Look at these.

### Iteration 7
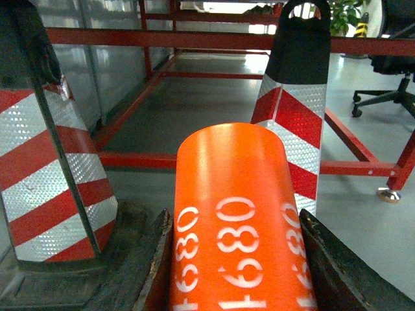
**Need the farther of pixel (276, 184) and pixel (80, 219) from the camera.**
Pixel (80, 219)

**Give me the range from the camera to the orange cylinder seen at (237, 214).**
7.2 cm

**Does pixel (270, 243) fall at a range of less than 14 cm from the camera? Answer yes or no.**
Yes

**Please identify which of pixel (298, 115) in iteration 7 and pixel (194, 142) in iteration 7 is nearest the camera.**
Pixel (194, 142) in iteration 7


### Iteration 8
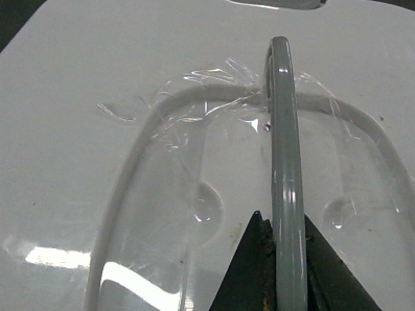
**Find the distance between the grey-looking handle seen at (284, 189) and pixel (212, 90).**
9.5 cm

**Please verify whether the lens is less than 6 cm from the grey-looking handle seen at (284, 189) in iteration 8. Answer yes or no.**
No

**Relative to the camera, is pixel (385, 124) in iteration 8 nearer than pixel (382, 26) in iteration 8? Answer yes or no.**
Yes

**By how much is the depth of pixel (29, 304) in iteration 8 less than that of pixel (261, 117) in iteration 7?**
45.3 cm

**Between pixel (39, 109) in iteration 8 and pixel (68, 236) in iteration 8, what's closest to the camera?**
Pixel (68, 236) in iteration 8

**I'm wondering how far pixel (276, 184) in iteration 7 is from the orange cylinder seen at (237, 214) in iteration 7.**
1.9 cm

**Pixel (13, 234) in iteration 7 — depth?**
57.7 cm

